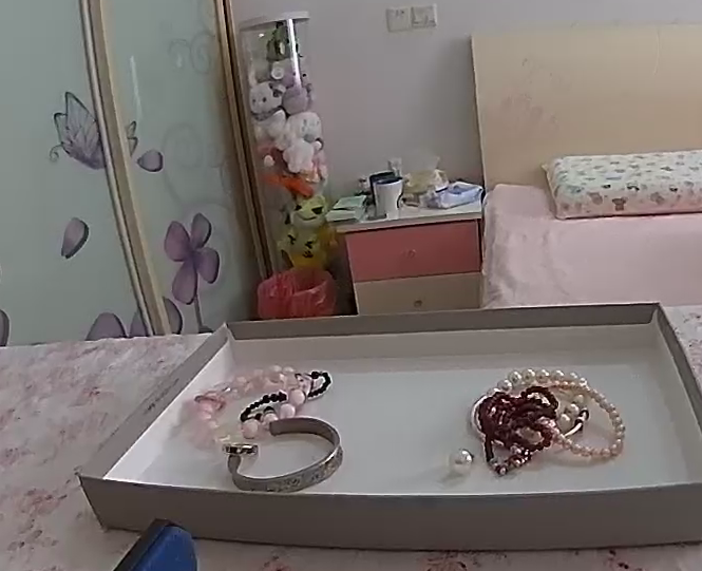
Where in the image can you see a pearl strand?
(591, 427)

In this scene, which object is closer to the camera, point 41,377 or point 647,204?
point 41,377

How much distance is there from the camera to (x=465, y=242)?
205.9cm

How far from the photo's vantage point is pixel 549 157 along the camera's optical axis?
2.175 metres

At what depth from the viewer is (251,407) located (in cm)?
43.3

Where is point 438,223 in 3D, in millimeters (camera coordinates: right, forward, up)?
(276, 2060, 199)

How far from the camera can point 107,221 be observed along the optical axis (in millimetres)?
1623

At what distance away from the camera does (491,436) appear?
1.132ft

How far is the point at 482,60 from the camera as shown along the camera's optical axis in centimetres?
214.5

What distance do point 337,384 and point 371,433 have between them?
2.83 inches

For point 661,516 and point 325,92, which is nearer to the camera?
point 661,516

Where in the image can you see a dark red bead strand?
(519, 417)

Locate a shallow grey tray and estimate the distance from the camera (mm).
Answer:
(406, 526), 272 mm

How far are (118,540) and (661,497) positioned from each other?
10.86 inches

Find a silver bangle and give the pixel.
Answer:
(287, 457)

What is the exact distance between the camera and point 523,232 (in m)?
1.752

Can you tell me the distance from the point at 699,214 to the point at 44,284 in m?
1.740

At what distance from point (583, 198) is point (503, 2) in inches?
33.15

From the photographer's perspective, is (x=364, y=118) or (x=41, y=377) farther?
(x=364, y=118)

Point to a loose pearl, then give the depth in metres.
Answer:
[461, 459], 0.336 metres

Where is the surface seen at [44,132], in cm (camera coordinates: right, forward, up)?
(-72.9, 138.5, 36.2)

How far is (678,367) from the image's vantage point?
350 mm
